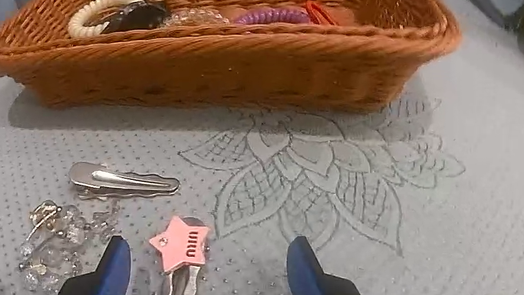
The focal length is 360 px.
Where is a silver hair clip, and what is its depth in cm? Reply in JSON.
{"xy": [93, 181], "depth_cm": 17.1}
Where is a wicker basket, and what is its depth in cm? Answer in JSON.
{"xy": [119, 72], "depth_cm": 19.0}
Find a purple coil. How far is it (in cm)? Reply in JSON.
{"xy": [286, 13], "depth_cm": 23.2}
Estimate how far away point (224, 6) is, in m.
0.303
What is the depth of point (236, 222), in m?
0.155
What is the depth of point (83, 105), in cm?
23.5
